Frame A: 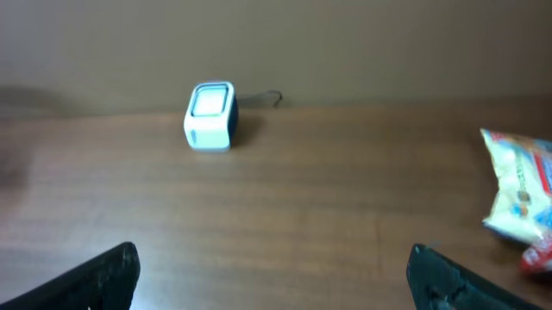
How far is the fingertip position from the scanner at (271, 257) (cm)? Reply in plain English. The gap between the jaw tips and the scanner at (271, 257) is about 29.4 centimetres.
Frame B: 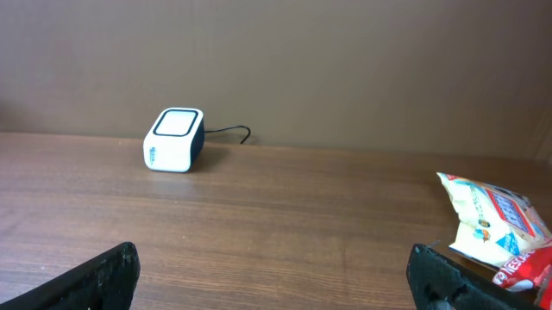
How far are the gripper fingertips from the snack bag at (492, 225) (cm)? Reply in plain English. The separation between the fingertips and the snack bag at (492, 225) measures 36.2 centimetres.
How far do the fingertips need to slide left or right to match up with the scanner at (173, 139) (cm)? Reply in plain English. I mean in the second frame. Compared with the fingertips, the scanner at (173, 139) sits off to the side by 18.1 centimetres to the left.
